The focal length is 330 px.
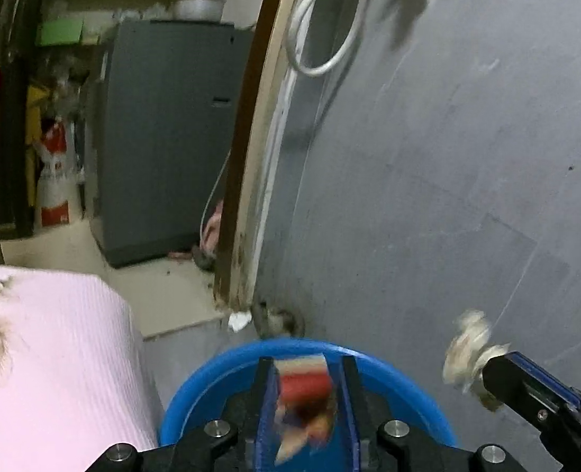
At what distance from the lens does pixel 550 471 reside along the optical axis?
0.35 meters

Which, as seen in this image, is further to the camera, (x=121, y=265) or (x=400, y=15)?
(x=121, y=265)

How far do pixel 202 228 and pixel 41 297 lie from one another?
968mm

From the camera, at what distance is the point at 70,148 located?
1216 millimetres

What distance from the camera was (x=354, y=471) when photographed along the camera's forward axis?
0.06m

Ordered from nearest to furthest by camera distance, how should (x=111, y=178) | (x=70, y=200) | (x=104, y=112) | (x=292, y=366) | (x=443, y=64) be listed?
(x=292, y=366) → (x=443, y=64) → (x=104, y=112) → (x=111, y=178) → (x=70, y=200)

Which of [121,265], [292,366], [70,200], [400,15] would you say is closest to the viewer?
[292,366]

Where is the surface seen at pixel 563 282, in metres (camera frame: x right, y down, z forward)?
(0.440, 0.055, 0.384)

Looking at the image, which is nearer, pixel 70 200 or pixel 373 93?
pixel 373 93

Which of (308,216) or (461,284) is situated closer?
(461,284)

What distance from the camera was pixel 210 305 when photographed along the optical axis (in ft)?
3.31

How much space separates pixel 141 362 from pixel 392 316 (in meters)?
0.56

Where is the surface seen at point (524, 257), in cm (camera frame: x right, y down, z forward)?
(39.1, 2.2, 44.3)

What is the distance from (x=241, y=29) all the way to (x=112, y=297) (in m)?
1.03

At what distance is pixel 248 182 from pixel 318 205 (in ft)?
0.62

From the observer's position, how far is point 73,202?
1300 millimetres

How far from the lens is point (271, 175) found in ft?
2.74

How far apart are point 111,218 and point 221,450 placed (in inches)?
43.13

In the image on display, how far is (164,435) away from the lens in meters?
0.21

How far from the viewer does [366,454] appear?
0.209 feet

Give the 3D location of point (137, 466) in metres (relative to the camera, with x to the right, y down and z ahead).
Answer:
(-0.039, 0.055, 0.058)

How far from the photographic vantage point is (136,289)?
3.297 feet

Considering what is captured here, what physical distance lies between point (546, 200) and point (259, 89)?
2.202 feet
